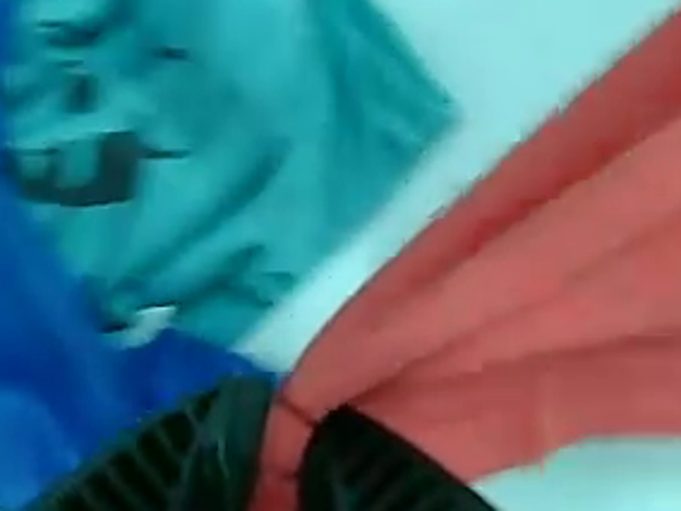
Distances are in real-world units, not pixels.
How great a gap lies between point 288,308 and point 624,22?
0.11 m

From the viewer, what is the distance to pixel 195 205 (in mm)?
261

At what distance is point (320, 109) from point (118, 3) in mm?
63

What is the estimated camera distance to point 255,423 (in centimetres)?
13.2

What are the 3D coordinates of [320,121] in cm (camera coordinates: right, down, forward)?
(-0.5, -3.2, 25.5)

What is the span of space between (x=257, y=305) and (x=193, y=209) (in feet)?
0.10

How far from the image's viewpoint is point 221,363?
27.8cm

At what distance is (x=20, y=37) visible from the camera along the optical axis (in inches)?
11.60

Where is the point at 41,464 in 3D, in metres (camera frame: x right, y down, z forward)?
(-0.078, 0.055, 0.284)

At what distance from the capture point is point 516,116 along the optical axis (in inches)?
10.08

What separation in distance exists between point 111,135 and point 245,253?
0.173 ft

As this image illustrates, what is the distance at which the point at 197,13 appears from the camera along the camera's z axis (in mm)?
252

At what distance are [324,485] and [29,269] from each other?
16.1cm

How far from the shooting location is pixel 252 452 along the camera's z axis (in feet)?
0.43

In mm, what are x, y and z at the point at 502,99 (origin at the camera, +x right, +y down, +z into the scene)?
(38, -37, 257)

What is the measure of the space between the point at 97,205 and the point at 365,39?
80 millimetres

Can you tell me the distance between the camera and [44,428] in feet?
0.94

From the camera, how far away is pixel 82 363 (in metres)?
0.27
